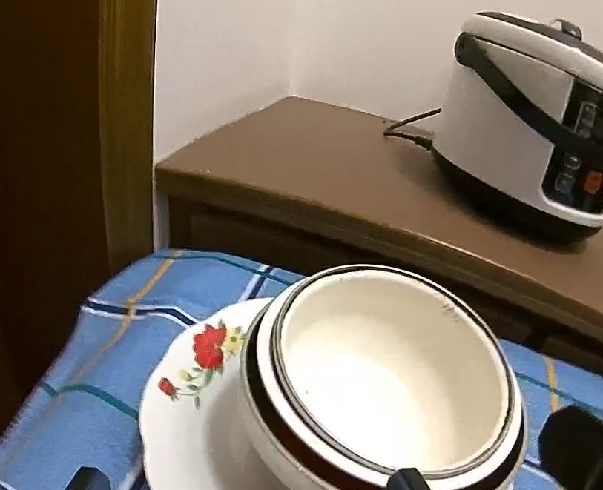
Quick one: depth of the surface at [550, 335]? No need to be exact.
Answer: about 14 inches
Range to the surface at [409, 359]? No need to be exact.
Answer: about 9 inches
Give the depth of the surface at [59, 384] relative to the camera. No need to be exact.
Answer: about 10 inches
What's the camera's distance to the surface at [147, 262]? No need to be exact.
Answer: about 14 inches
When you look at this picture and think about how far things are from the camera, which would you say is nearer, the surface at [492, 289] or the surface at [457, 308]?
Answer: the surface at [457, 308]
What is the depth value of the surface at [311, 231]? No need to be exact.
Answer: about 15 inches
